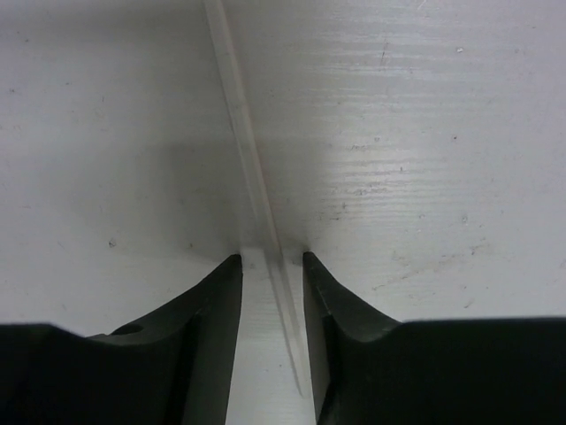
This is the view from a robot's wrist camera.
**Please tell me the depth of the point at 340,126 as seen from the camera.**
0.119 metres

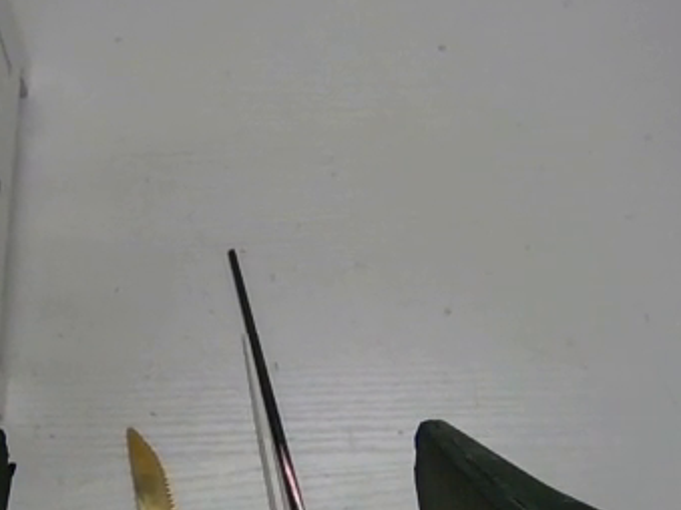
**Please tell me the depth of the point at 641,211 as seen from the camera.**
0.430 metres

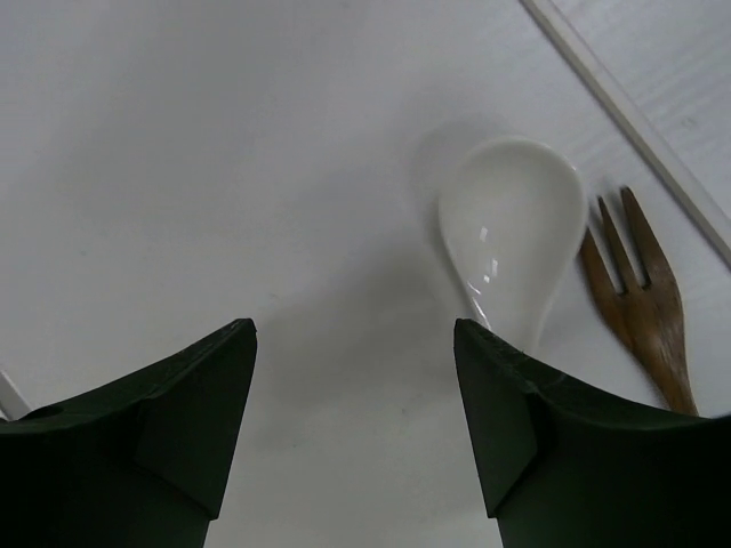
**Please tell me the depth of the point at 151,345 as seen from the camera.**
0.214 metres

